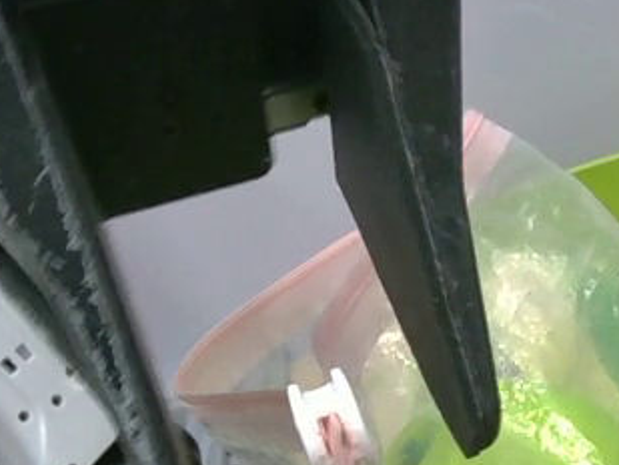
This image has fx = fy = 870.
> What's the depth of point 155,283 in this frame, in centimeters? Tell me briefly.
It's roughly 79.5 centimeters from the lens.
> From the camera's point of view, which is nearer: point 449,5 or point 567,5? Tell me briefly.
Point 449,5, by the look of it.
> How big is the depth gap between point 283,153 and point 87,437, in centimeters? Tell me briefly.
Point 283,153 is farther by 26.7 centimeters.
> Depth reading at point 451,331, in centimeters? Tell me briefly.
Its depth is about 13.5 centimeters.
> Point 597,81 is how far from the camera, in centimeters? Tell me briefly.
About 70.3 centimeters.
